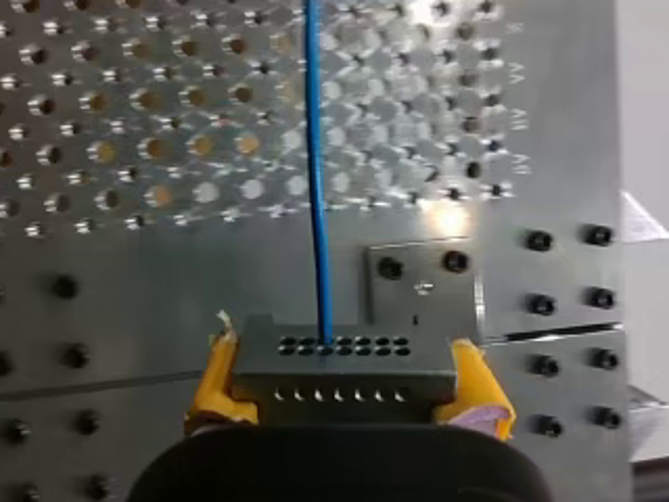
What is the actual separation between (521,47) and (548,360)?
0.145 m

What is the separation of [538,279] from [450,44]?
0.114m

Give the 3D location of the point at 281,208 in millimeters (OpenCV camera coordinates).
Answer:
(-23, -19, 277)

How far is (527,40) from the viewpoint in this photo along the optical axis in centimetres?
28.5

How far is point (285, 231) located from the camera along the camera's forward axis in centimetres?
27.7

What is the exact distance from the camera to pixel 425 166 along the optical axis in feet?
0.930

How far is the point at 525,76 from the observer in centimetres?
28.6

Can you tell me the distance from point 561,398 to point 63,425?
0.229m

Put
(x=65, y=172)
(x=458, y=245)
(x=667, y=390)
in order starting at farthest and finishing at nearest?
(x=667, y=390), (x=458, y=245), (x=65, y=172)

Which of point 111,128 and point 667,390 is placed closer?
point 111,128

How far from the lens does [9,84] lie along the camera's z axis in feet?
0.842

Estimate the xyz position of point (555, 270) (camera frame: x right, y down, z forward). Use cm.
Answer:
(10.4, 0.9, 29.7)

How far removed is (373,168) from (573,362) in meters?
0.135

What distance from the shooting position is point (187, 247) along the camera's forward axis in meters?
0.272

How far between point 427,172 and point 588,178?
77mm

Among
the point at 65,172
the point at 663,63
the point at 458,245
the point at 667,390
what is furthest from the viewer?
the point at 667,390

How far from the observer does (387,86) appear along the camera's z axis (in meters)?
0.278

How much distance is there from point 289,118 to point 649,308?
228mm

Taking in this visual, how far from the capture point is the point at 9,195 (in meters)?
0.260

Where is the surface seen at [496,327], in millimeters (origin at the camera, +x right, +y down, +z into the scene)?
(76, 36, 295)

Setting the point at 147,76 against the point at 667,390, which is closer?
the point at 147,76

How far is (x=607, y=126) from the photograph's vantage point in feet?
0.962

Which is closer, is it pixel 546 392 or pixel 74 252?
pixel 74 252
